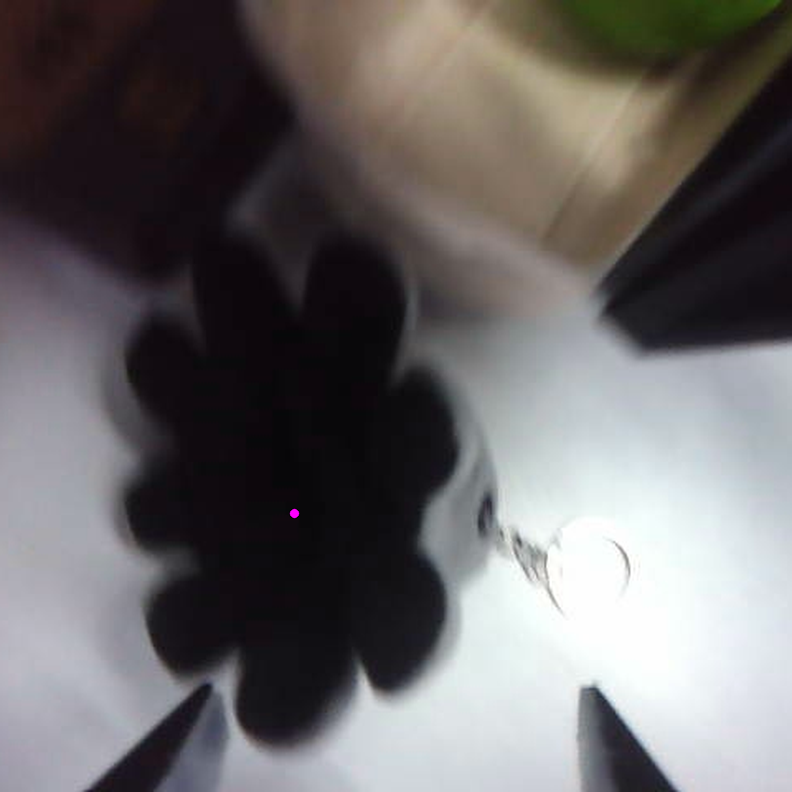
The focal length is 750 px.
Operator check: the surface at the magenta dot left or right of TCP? Left
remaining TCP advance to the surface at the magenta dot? 1.7 inches
